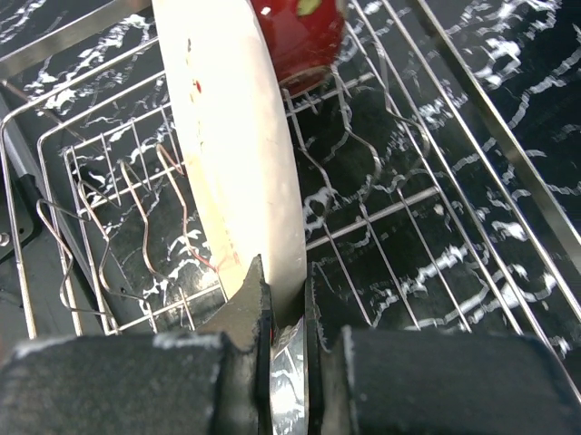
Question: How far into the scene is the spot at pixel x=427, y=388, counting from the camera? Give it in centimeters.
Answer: 3.0

